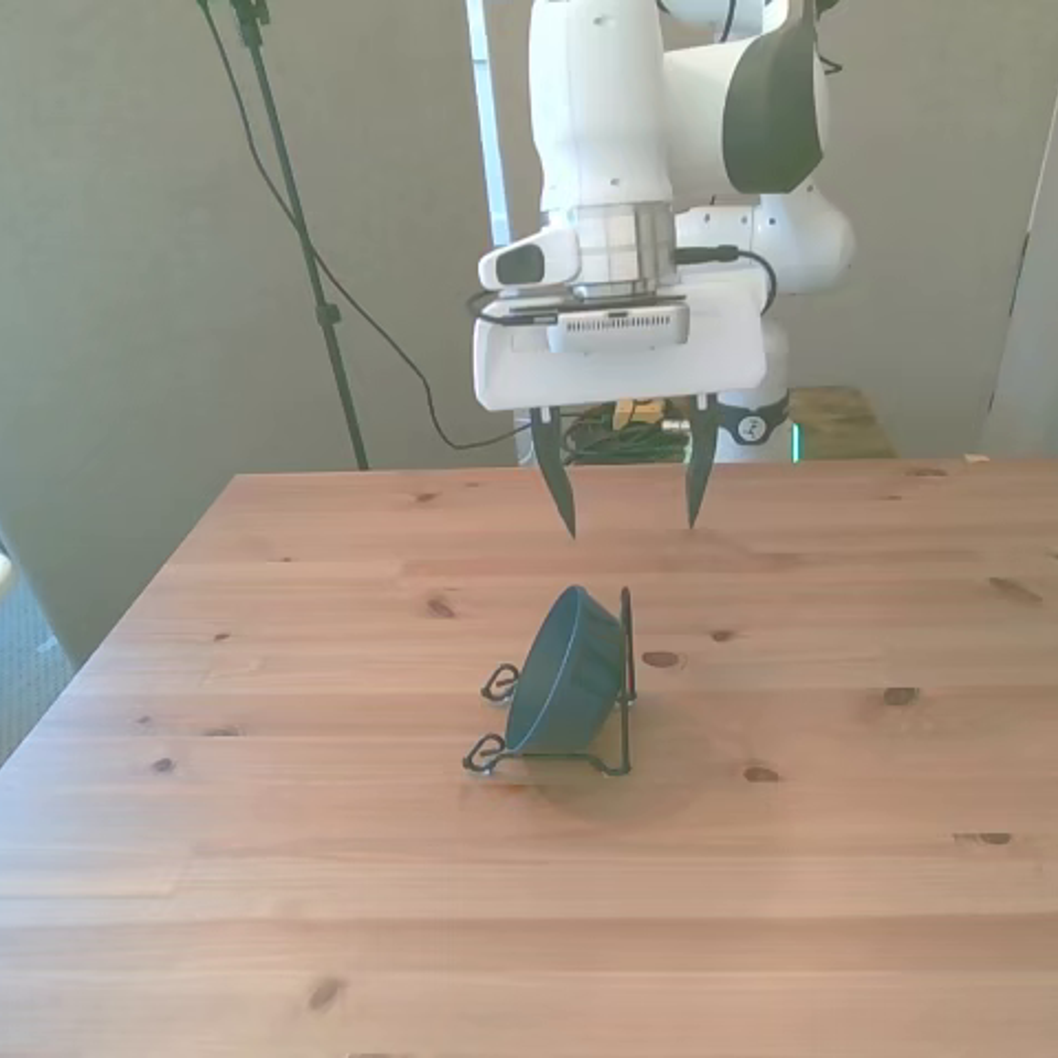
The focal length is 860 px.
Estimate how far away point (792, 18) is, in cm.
58.0
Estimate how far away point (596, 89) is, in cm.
49.8
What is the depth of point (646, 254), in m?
0.54
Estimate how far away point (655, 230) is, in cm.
53.5
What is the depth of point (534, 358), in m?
0.57
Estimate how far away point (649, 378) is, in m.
0.58
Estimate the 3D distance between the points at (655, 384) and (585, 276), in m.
0.09
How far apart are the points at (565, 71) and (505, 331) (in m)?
0.16
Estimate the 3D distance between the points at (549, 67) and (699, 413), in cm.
23.2
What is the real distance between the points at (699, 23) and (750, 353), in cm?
34.0
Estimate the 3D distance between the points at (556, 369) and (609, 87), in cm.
17.2
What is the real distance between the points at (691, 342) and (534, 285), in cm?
11.0
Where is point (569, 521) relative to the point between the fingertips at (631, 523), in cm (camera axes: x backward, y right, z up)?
1.4, -4.5, 0.1
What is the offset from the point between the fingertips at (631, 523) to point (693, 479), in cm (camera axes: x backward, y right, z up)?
2.1, 4.4, 3.1
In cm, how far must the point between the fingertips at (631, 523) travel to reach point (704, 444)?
8.1
